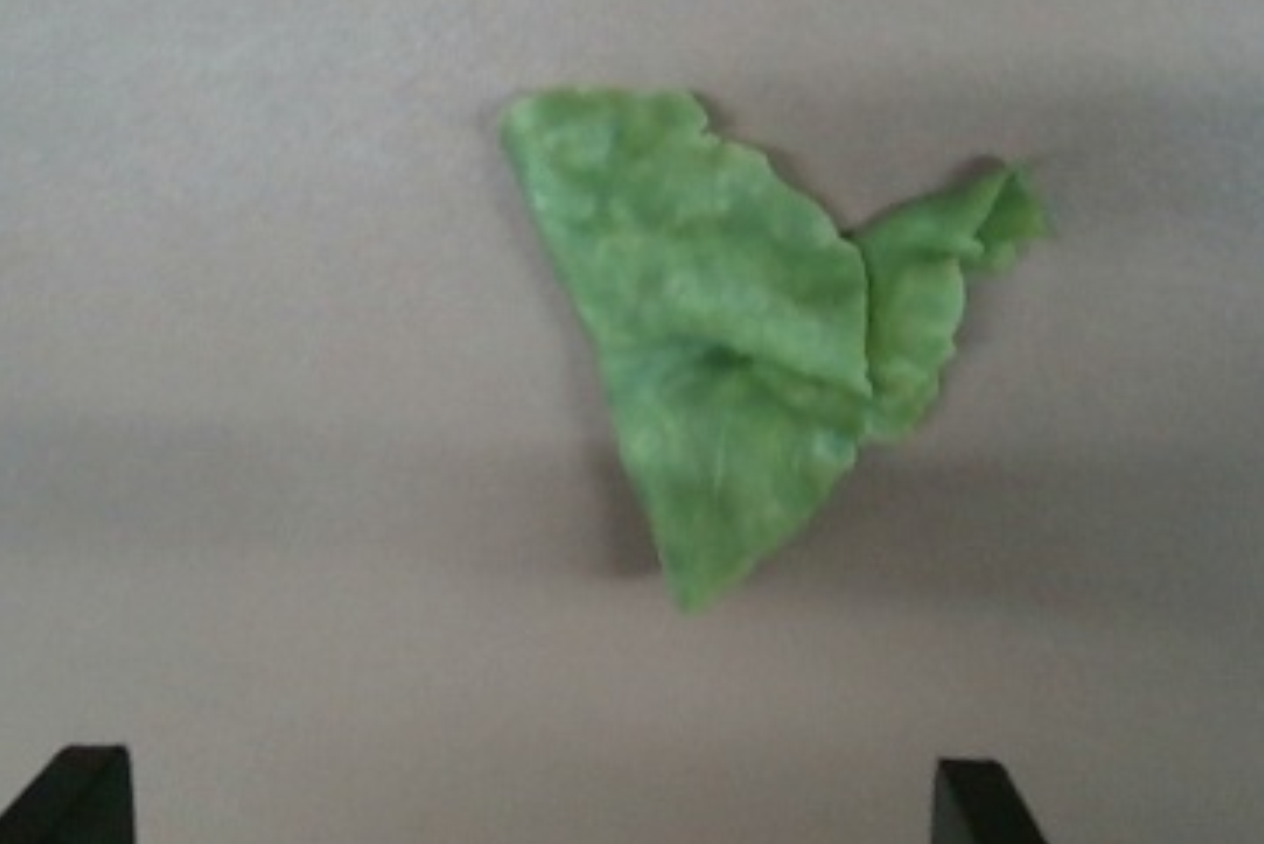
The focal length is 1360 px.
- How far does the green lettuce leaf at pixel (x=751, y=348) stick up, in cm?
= 1.8
